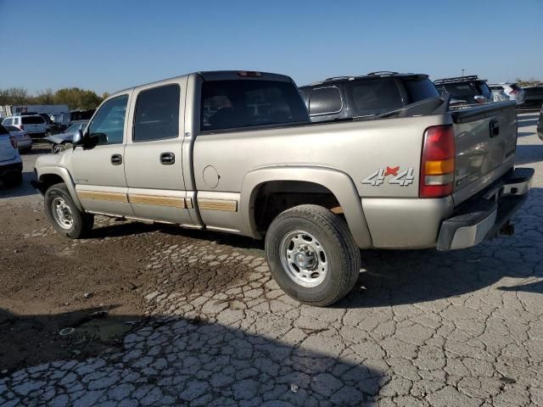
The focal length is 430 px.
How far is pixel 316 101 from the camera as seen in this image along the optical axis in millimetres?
7840

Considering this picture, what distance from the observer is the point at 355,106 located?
24.2ft

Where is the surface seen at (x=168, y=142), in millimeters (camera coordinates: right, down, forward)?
(-1016, -606, 4219)

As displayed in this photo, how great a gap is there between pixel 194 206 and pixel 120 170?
1.22 meters

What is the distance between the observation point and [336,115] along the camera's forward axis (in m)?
7.55

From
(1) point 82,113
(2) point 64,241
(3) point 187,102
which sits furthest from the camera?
(1) point 82,113

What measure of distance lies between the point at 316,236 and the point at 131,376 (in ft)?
5.28

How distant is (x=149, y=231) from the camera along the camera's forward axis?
241 inches

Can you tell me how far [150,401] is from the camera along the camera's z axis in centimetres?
251

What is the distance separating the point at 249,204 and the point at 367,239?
1.07 metres

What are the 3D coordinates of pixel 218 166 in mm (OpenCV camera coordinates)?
(-473, -329, 3814)

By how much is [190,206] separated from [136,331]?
1.30m

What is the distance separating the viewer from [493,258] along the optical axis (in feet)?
13.7

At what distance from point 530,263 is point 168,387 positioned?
3.38 meters

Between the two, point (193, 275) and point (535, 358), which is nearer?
point (535, 358)

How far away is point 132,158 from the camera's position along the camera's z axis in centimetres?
459

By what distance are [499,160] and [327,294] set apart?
6.20 feet

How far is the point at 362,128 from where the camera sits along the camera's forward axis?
2975 mm

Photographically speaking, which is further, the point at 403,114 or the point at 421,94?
the point at 421,94

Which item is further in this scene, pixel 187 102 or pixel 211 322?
pixel 187 102

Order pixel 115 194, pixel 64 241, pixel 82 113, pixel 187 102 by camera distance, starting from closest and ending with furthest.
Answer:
pixel 187 102 → pixel 115 194 → pixel 64 241 → pixel 82 113

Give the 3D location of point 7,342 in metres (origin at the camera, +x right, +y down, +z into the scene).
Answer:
(-2.04, 1.08, 3.31)

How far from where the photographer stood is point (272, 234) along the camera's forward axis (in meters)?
3.56
